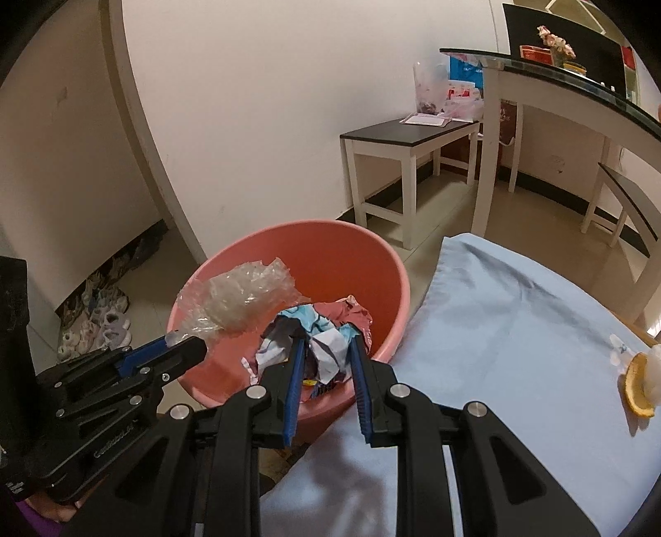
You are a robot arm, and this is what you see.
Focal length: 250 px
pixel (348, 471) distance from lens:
0.127 m
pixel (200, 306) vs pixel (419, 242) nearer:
pixel (200, 306)
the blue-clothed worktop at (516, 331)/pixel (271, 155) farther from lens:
pixel (271, 155)
